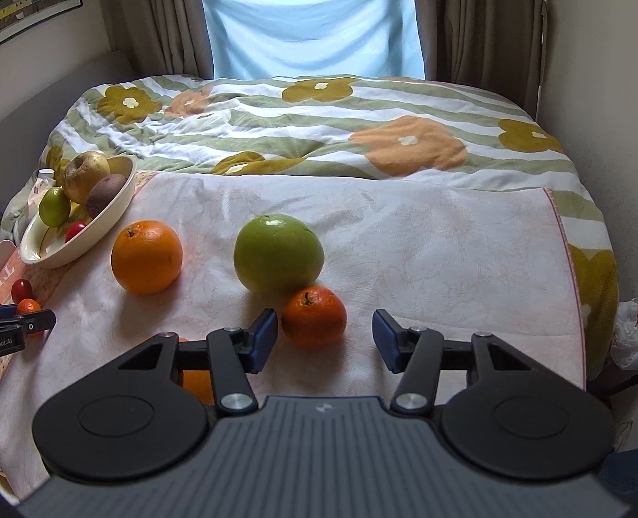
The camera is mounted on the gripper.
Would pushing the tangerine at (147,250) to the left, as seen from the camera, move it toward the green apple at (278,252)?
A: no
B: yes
A
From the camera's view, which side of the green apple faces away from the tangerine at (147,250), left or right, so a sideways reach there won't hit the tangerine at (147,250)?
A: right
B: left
A
